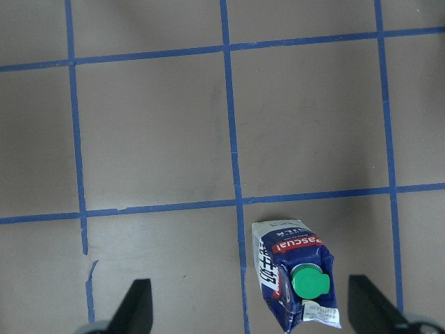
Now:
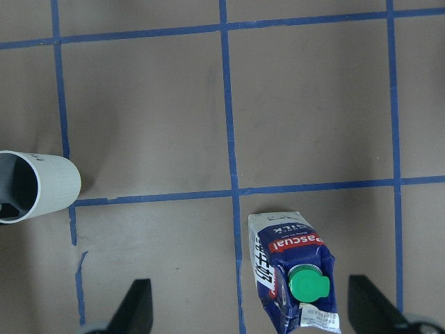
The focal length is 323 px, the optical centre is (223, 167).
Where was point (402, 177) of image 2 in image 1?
[397, 185]
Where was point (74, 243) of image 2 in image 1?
[85, 253]
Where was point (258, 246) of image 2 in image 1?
[262, 250]
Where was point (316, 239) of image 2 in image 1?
[316, 240]
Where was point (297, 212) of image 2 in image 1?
[299, 220]
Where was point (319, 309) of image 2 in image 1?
[320, 306]
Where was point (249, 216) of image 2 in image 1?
[253, 224]
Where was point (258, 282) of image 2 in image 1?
[262, 285]
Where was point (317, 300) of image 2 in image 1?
[318, 297]
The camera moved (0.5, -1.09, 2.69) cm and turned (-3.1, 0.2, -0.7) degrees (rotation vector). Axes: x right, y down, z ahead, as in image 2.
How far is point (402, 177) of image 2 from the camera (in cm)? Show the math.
In image 1: (397, 185)
Lens distortion: small
Without the rotation = (397, 185) rotated by (3.1, -0.2, 0.7) degrees = (395, 170)
Parallax in x = 395 − 402 = -7 px, too small to triangulate
Depth by eye ≈ 47.1 cm
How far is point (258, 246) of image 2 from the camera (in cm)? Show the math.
In image 1: (262, 250)
Lens distortion: small
Without the rotation = (262, 250) rotated by (3.1, -0.2, 0.7) degrees = (259, 232)
Parallax in y = 232 − 246 = -14 px
Pixels from centre = 232 − 167 = 65 px
Depth = (focal length × move down − pixels from centre × move ahead) ÷ parallax = (323 × (-1.09) − 65 × 2.69) ÷ (-14) = (-352.07 − 174.85) ÷ (-14) = -526.92 ÷ (-14) = 37.6 cm
